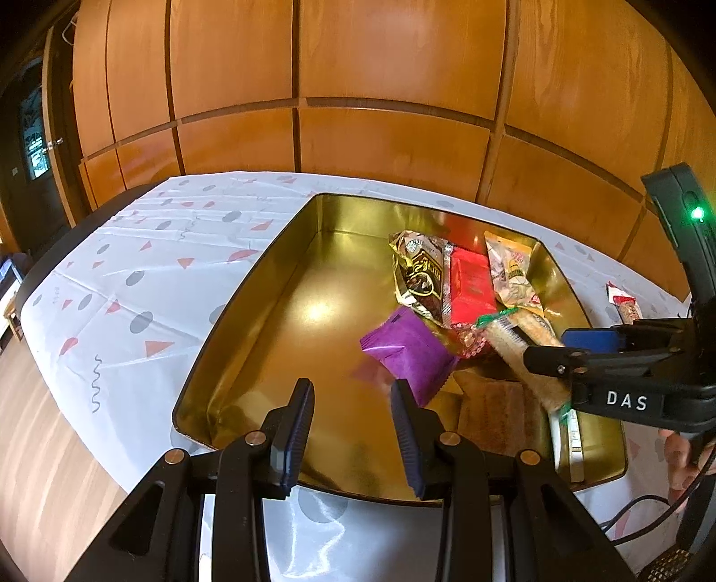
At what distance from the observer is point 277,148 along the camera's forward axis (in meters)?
0.504

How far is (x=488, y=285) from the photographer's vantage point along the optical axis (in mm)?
250

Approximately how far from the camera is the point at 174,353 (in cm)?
20.1

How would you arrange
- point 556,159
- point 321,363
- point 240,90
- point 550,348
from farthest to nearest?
point 240,90, point 556,159, point 321,363, point 550,348

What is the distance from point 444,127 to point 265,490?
0.533m

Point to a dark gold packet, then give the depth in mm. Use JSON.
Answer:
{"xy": [418, 272], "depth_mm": 229}

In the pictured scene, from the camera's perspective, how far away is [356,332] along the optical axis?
22.2 centimetres

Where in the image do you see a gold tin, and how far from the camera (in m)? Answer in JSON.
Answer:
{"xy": [250, 314], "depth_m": 0.198}

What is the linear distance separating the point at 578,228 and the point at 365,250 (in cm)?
47.9

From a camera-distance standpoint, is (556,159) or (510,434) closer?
(510,434)

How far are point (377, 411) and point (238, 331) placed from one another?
110 mm

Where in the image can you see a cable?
(639,528)

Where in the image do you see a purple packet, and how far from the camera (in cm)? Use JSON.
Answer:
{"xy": [405, 354], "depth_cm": 17.1}

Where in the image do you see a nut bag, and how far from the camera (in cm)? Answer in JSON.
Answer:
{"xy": [509, 272], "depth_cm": 24.5}

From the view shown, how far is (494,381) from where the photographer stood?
0.165m

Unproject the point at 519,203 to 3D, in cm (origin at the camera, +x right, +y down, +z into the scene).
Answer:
(32.7, -21.2, 43.3)

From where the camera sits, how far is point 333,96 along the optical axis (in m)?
0.401

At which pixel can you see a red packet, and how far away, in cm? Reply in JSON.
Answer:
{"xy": [470, 286], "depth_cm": 24.6}

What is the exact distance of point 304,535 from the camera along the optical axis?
12.0 cm

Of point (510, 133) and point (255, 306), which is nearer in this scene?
point (255, 306)

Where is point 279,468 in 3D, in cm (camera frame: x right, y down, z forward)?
(-2.1, 4.5, 6.8)

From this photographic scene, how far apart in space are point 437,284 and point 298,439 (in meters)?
0.182

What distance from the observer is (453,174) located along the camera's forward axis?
445 mm
